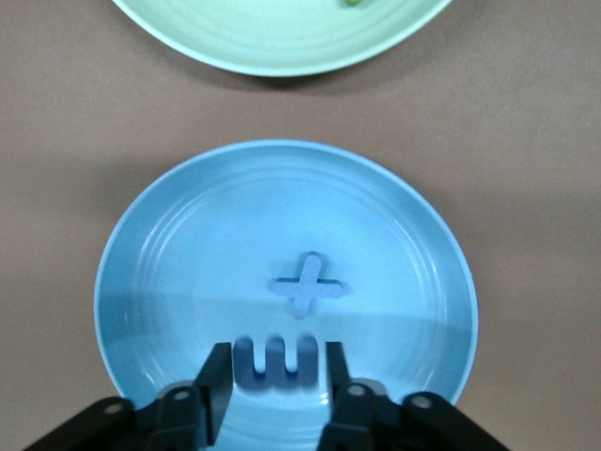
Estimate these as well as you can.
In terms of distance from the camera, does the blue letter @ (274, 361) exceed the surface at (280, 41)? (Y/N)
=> Y
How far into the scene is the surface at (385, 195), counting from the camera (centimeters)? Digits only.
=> 17.9
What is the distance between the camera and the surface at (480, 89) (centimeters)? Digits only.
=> 18.3
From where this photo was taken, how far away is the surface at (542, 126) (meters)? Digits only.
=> 0.185
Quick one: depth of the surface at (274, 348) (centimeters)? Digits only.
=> 21.0
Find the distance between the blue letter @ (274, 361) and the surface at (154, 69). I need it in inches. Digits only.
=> 6.8
